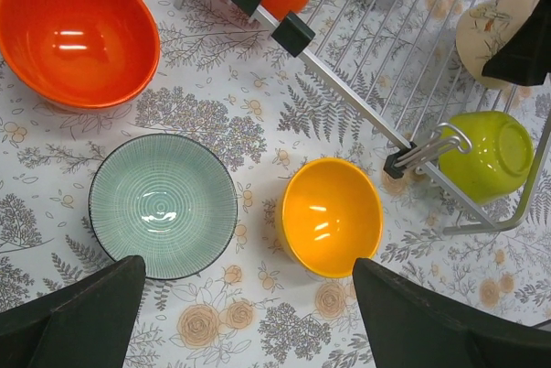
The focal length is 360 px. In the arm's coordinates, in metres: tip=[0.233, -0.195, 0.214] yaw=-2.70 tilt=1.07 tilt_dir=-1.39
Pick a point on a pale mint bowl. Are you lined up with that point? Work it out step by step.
Pale mint bowl: pixel (162, 203)
Spot straight below the gripper: (173, 269)
Offset right in the image ≈ -0.004 m
Offset up in the image ≈ 0.057 m
Image right, in the arm's axes = (cos(yaw), sin(yaw)) = (cos(-2.70), sin(-2.70)) = (-0.904, -0.427)
Image up, in the arm's axes = (-sin(yaw), cos(yaw)) = (0.427, -0.904)
Move = offset right × image right + offset up × image up = -0.004 × (-0.904, -0.427) + 0.057 × (0.427, -0.904) = (0.028, -0.050) m
New position = tip + move = (0.233, -0.195) + (0.028, -0.050) = (0.261, -0.245) m
Distance to move = √(0.028² + (-0.050)²) = 0.057 m
Lined up (within 0.02 m)? 0.057 ≥ 0.02, so no
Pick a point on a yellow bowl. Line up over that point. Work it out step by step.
Yellow bowl: pixel (328, 219)
Spot straight below the gripper: (173, 269)
Offset right in the image ≈ 0.166 m
Offset up in the image ≈ 0.053 m
Image right, in the arm's axes = (cos(yaw), sin(yaw)) = (cos(-2.70), sin(-2.70)) = (-0.904, -0.427)
Image up, in the arm's axes = (-sin(yaw), cos(yaw)) = (0.427, -0.904)
Move = offset right × image right + offset up × image up = 0.166 × (-0.904, -0.427) + 0.053 × (0.427, -0.904) = (-0.127, -0.119) m
New position = tip + move = (0.233, -0.195) + (-0.127, -0.119) = (0.106, -0.314) m
Distance to move = √((-0.127)² + (-0.119)²) = 0.174 m
Already lined up (within 0.02 m)? 0.174 ≥ 0.02, so no
